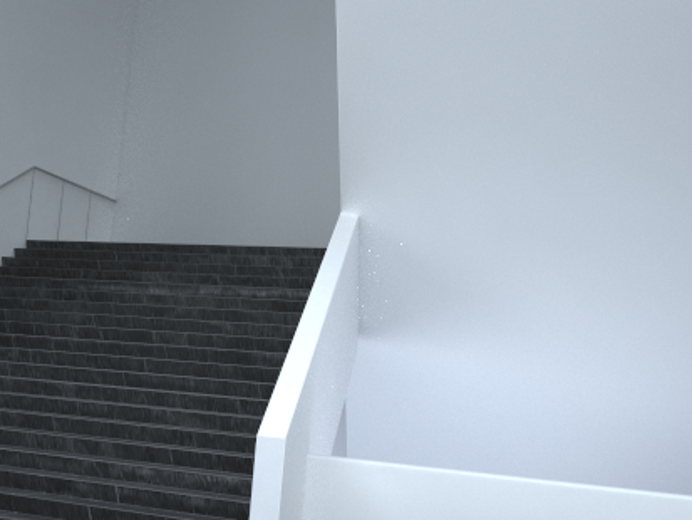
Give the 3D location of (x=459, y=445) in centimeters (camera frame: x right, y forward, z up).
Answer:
(146, 1931, -238)

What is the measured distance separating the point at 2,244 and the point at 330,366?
8089 mm

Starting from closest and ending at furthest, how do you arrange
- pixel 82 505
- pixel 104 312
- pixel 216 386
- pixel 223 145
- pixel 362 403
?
pixel 82 505, pixel 216 386, pixel 104 312, pixel 362 403, pixel 223 145

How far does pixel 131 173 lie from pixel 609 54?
1339cm

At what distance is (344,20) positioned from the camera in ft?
48.7

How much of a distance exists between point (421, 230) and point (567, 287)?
1.77m

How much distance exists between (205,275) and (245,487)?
6445 mm

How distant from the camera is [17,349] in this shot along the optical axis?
17.1m

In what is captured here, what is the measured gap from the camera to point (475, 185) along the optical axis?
50.9ft

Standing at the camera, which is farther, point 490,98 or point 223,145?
point 223,145

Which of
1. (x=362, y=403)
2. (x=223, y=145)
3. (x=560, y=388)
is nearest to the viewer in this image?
(x=560, y=388)

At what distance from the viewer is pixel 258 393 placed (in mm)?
15062

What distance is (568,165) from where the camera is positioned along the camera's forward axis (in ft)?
47.6

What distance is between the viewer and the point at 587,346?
16.4 meters

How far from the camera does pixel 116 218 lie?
25.2 metres

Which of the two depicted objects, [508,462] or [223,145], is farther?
[223,145]

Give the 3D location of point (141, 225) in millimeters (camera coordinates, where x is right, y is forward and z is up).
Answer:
(-3455, 24974, 581)

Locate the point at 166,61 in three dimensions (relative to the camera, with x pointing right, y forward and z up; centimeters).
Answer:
(-306, 2517, 339)

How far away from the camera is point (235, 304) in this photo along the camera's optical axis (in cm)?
1790

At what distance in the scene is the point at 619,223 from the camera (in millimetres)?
14715

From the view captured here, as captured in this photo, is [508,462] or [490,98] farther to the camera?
[508,462]

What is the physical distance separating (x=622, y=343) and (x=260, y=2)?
10.8m

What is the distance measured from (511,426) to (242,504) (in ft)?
21.6
